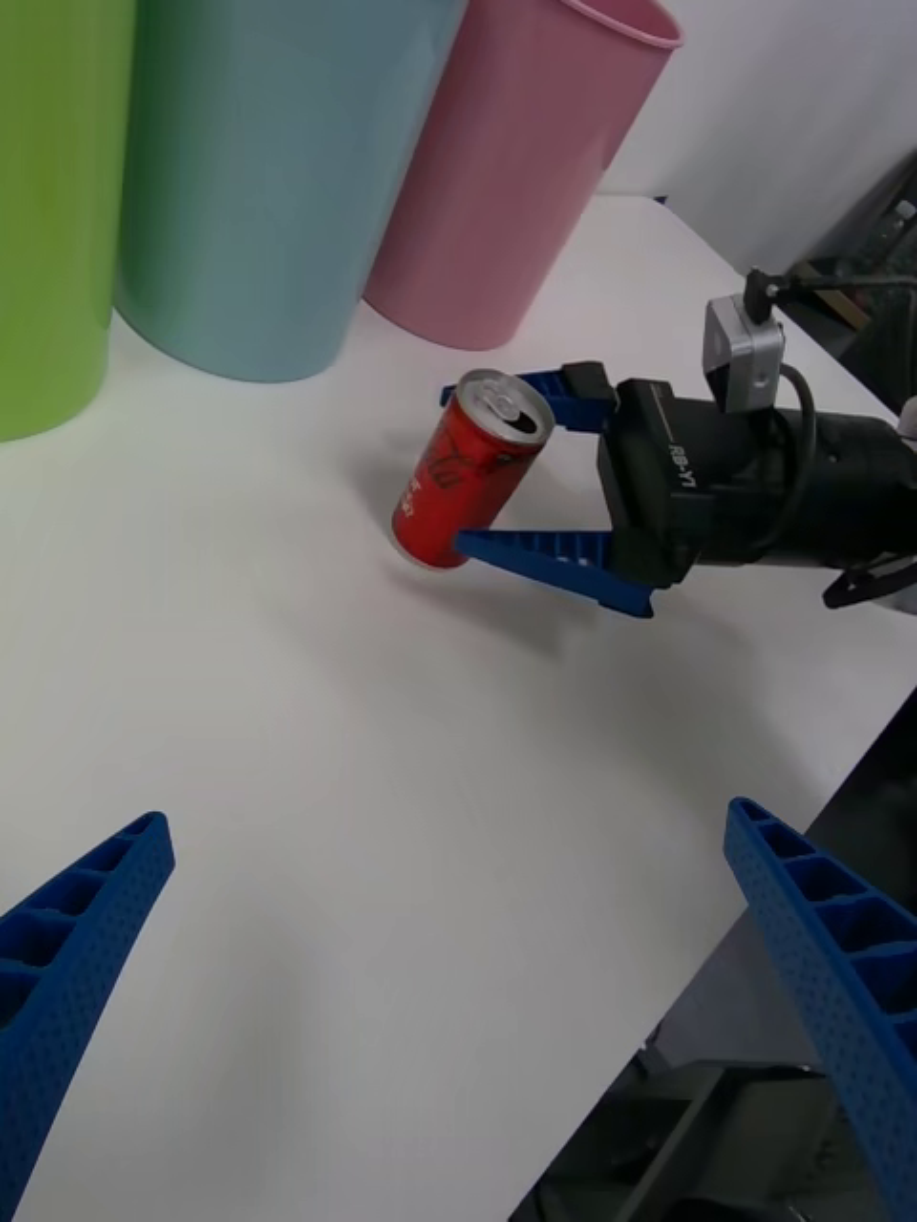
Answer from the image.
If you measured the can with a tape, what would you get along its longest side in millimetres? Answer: 111 millimetres
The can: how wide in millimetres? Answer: 48 millimetres
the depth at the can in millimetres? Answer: 352 millimetres
